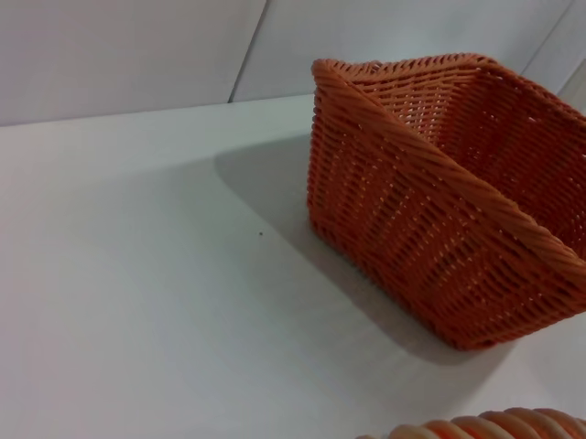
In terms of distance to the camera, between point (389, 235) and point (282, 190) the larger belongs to point (282, 190).
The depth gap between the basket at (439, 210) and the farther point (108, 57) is 56 millimetres.
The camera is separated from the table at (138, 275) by 265 millimetres.
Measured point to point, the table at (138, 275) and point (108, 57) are 142 millimetres apart.
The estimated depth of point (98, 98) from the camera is 344 millimetres.
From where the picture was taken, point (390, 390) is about 275 millimetres away.
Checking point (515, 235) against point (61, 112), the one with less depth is point (515, 235).
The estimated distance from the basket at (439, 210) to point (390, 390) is 92 millimetres.
